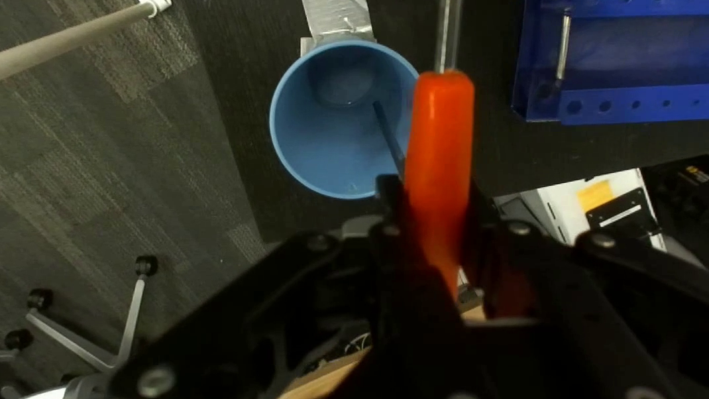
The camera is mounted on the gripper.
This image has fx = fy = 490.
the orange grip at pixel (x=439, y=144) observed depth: 6 in
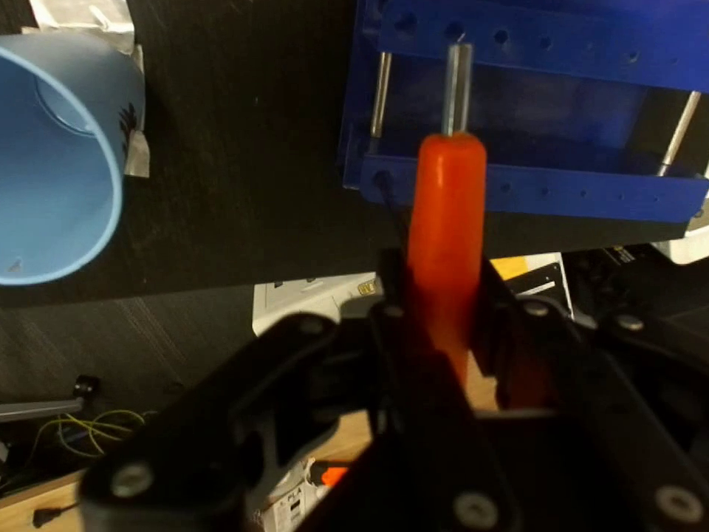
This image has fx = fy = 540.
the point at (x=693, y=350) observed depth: 4 in
